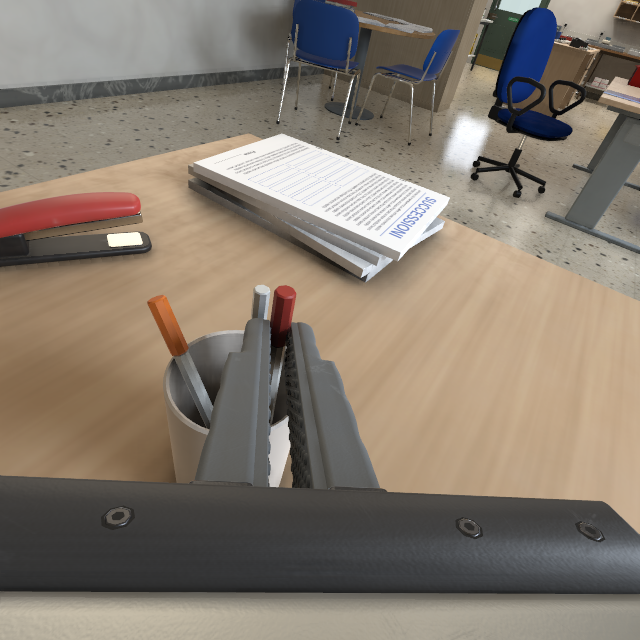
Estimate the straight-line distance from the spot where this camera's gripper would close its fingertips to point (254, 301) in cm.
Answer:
2.4

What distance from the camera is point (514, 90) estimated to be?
112.39 inches

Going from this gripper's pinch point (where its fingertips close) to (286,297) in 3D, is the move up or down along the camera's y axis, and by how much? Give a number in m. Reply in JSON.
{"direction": "up", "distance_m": 0.021}

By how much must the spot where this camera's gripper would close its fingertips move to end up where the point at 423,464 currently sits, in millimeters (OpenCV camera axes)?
(100, 99, 109)

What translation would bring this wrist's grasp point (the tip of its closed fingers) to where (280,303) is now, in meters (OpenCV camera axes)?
(0.004, -0.019, -0.023)

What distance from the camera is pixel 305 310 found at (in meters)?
0.428

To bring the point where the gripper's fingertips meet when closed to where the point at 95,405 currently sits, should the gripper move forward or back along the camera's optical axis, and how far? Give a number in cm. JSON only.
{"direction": "forward", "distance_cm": 9.6}

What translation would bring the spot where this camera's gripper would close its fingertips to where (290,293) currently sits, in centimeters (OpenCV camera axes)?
(0.8, -2.3, -2.3)

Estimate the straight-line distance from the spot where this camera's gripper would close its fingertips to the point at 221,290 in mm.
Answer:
239

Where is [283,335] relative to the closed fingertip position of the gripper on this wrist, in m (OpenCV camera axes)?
(0.004, -0.004, -0.009)

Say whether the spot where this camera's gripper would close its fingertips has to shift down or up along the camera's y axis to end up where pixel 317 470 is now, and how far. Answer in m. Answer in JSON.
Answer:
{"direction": "down", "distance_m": 0.025}

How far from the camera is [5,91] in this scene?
2.481 meters

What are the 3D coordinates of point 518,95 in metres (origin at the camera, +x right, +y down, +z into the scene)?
(1.402, -1.585, 2.920)

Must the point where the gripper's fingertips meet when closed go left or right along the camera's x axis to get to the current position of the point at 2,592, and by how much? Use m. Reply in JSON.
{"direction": "left", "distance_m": 0.019}

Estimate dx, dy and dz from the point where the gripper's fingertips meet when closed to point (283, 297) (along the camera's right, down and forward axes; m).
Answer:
(0.005, -0.021, -0.025)

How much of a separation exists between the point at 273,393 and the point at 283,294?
6.9cm

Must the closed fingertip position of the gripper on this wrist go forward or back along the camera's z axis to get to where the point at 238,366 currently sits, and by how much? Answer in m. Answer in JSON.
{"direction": "back", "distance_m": 0.061}

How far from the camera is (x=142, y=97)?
10.276ft
